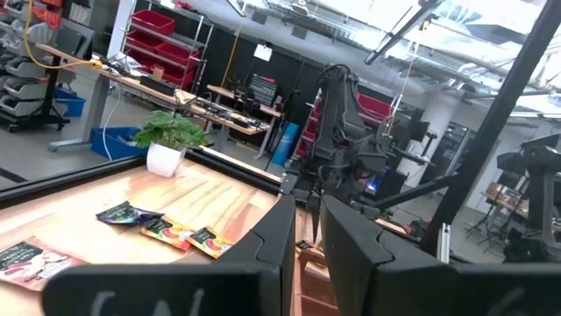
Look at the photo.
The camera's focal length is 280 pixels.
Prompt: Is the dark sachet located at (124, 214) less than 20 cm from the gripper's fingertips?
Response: no

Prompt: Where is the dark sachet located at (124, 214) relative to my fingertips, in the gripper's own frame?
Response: 25.4 cm to the left; 16.9 cm down; 27.9 cm forward

